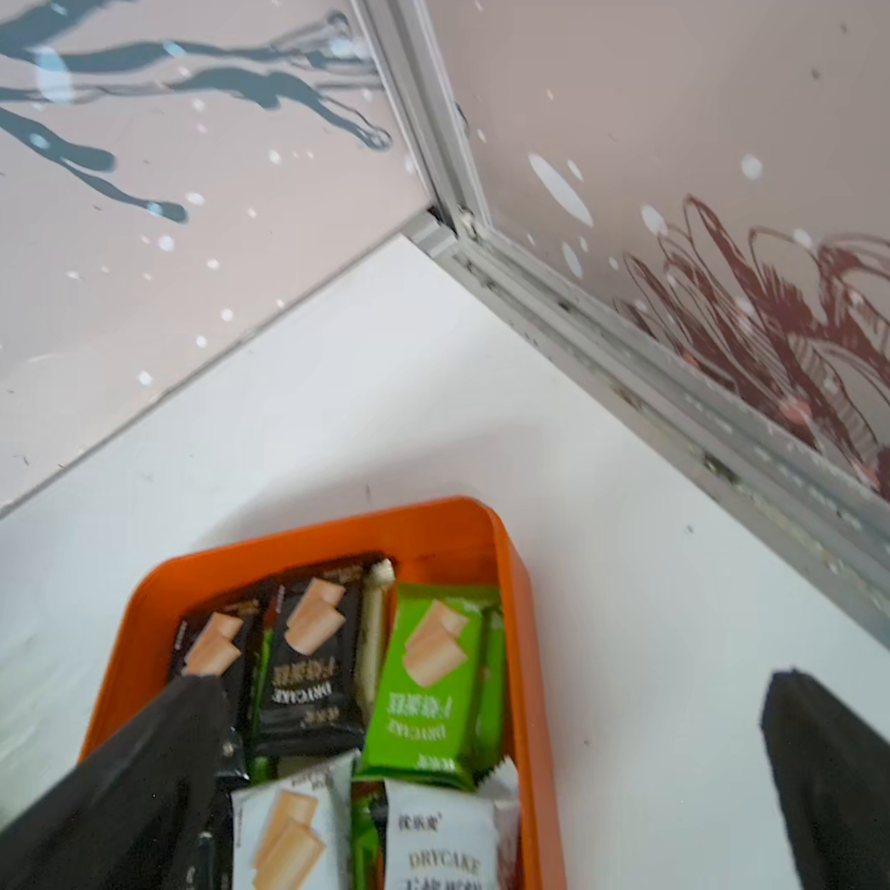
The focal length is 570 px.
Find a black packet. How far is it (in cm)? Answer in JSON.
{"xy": [307, 718], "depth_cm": 24.4}
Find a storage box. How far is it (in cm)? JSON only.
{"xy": [443, 541], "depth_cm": 28.1}
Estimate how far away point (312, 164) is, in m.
0.474
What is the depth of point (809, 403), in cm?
31.4
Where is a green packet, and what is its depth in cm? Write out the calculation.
Location: (420, 732)
Opposite edges: (382, 674), (479, 689)
Size in pixels = sqrt((479 - 382)^2 + (689 - 674)^2) = 98 px
True size ≈ 4.3 cm
Distance = focal length * true size / size in pixels = 570 * 4.3 / 98 = 25.0 cm
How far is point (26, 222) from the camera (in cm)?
38.8
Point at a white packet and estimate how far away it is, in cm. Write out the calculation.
Location: (290, 817)
Opposite edges: (233, 820), (348, 820)
Size in pixels = 348 - 233 = 115 px
True size ≈ 4.8 cm
Distance = focal length * true size / size in pixels = 570 * 4.8 / 115 = 23.8 cm
